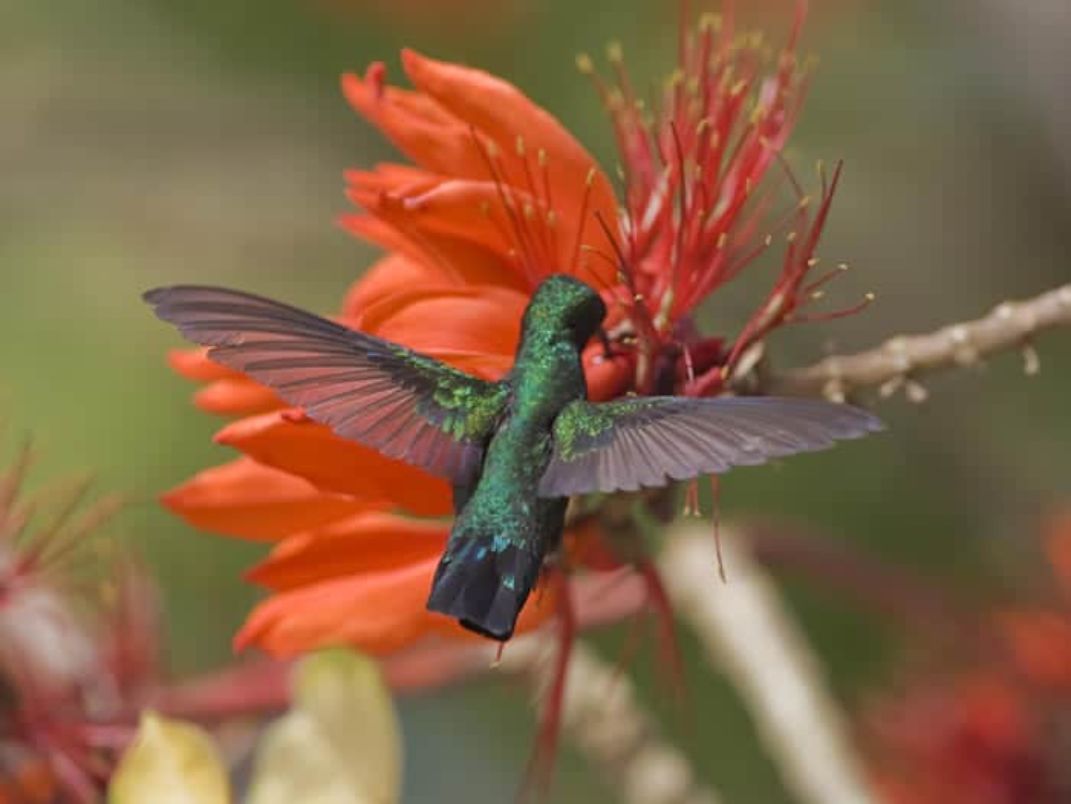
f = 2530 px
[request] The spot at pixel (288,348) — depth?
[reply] 37 cm
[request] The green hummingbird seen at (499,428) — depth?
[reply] 38 cm
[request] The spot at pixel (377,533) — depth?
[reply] 39 cm
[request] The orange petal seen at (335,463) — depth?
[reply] 37 cm
